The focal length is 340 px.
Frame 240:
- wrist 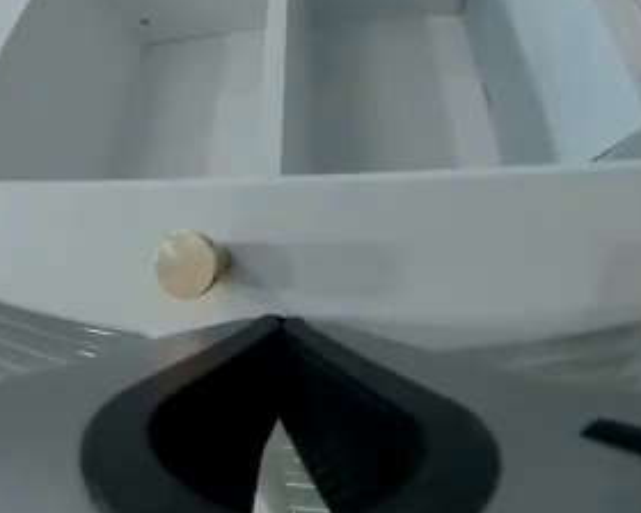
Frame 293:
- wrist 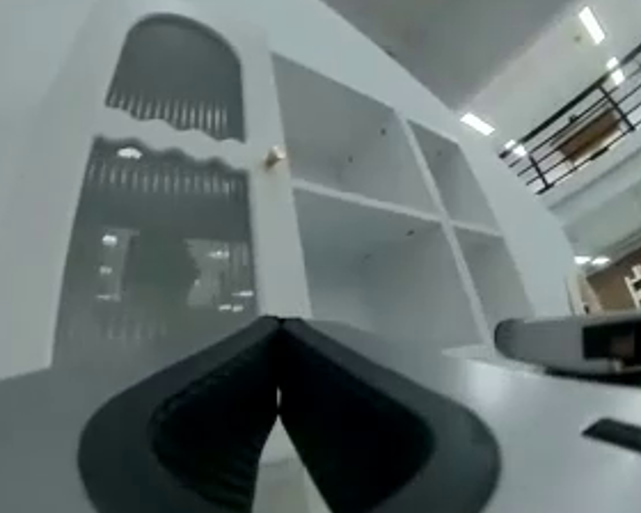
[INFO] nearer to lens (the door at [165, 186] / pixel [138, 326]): Pixel [138, 326]
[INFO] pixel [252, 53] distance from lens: 19.6 inches
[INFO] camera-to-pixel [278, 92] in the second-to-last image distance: 7.7 inches
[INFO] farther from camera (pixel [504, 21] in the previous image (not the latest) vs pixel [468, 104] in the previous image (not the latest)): Pixel [468, 104] in the previous image (not the latest)
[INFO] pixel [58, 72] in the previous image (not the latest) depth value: 12.5 inches
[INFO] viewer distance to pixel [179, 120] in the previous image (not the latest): 18.4 inches
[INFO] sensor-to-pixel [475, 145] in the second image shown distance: 78.6 inches
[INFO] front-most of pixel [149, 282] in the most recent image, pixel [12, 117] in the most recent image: Pixel [149, 282] in the most recent image
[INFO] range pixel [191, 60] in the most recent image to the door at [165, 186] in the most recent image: 9.0 inches
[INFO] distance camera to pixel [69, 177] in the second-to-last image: 14.8 inches
